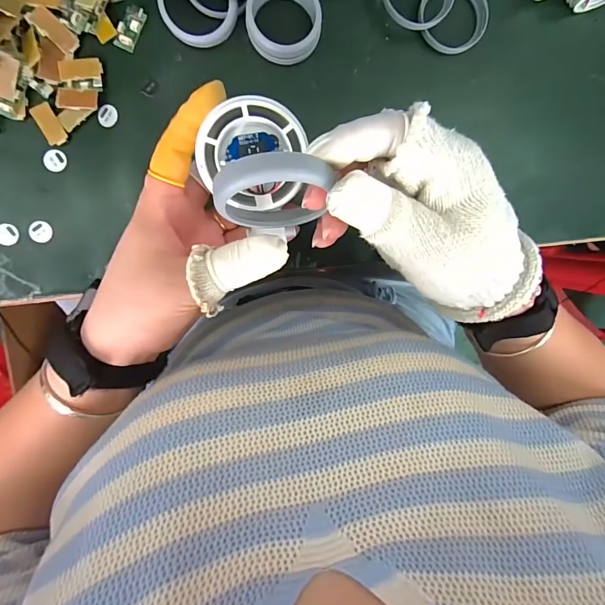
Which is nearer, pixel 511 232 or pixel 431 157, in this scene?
pixel 431 157

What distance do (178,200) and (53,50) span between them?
19.7cm

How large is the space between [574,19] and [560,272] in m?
0.756

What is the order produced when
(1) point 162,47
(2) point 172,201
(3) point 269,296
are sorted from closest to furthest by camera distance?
(2) point 172,201, (1) point 162,47, (3) point 269,296

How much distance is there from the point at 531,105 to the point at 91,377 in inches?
17.02

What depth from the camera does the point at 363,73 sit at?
1.020 ft

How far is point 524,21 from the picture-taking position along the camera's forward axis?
311 millimetres

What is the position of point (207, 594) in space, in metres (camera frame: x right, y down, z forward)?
(-0.038, 0.117, 0.173)

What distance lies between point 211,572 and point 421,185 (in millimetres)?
193

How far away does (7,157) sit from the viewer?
0.311 metres

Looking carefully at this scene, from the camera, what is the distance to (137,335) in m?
0.223

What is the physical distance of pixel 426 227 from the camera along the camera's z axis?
173 millimetres

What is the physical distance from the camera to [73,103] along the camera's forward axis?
11.82 inches

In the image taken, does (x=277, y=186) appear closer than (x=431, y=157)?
No

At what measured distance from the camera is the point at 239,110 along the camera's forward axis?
0.185 metres

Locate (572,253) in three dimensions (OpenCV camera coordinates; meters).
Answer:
(0.653, -0.123, 0.881)

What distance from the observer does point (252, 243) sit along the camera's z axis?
20.2 centimetres

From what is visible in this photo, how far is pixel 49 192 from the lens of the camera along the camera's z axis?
0.315m

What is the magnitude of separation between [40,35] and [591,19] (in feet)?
1.513

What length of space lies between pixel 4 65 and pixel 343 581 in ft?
1.282

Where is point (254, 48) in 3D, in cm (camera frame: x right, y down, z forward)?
(-3.9, -20.9, 30.2)

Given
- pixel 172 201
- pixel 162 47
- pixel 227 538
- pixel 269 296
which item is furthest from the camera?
pixel 269 296
